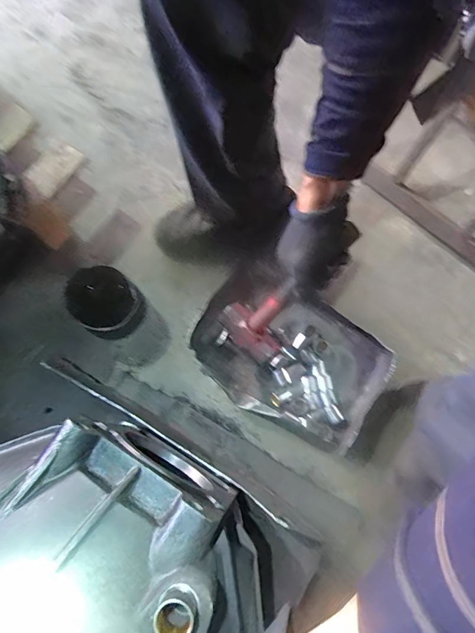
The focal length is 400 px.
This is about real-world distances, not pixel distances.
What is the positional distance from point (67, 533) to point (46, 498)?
0.036 m

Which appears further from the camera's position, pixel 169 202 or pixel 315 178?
pixel 169 202

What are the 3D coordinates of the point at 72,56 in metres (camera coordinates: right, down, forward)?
(-0.322, -0.506, 0.788)

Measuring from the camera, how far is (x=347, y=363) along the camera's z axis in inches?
25.98

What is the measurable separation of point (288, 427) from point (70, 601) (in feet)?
1.303

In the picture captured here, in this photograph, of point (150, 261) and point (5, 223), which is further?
point (150, 261)

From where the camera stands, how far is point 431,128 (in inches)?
26.56

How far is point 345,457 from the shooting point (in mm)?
602

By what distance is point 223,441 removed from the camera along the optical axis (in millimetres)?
634

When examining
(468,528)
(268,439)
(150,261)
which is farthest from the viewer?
(150,261)

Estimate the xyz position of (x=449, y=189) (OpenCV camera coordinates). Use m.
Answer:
(0.390, -0.233, 0.742)

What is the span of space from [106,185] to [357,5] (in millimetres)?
552

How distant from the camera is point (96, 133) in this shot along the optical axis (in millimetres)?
801

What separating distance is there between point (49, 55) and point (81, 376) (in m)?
0.604

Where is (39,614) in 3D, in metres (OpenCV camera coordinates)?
(-0.129, 0.195, 0.265)

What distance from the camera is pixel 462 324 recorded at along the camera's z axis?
694 mm

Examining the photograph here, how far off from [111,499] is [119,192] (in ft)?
1.969

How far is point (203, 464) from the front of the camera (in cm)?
53.0

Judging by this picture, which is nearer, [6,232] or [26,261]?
[6,232]

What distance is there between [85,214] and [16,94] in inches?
9.60

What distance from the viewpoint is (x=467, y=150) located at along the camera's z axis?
2.573 ft

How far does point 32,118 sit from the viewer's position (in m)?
0.668

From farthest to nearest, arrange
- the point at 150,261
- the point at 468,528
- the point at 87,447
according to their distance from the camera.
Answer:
the point at 150,261
the point at 87,447
the point at 468,528
